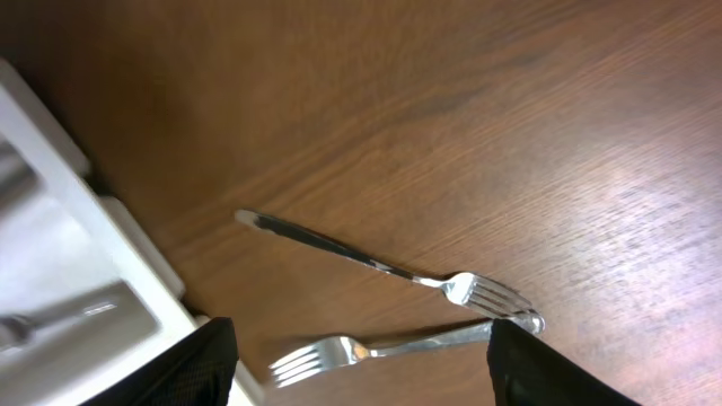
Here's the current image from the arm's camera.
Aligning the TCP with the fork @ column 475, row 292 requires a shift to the right.
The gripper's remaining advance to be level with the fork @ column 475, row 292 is 12.7 cm.
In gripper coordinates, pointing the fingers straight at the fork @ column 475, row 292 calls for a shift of 7.9 cm right and 8.7 cm down.
